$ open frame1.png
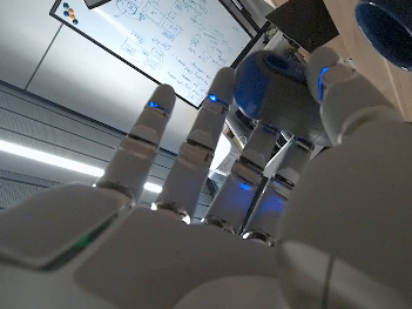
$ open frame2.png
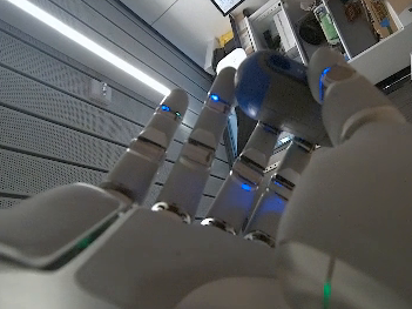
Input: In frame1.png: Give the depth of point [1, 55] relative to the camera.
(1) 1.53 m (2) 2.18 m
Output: (2)
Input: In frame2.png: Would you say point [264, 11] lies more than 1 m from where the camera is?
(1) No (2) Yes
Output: (2)
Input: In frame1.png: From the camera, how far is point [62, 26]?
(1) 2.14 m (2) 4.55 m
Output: (1)
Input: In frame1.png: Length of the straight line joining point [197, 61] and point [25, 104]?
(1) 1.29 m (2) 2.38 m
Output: (1)
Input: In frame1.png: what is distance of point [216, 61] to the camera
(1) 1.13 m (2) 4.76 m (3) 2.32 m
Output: (3)
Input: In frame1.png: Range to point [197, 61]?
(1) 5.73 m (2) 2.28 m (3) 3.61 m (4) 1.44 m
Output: (2)
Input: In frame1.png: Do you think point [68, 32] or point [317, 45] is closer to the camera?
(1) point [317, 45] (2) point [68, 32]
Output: (1)
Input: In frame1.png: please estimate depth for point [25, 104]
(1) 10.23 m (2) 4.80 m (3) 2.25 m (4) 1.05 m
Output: (3)
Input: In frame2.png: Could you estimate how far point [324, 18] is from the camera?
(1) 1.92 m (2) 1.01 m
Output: (1)
